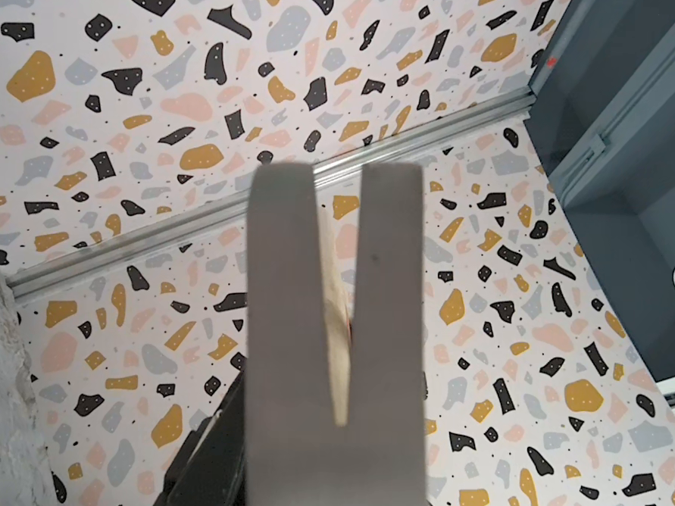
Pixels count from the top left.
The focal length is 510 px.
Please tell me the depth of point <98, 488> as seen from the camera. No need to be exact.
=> 694mm
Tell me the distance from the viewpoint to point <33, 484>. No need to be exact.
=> 580mm
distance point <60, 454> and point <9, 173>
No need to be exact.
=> 376mm
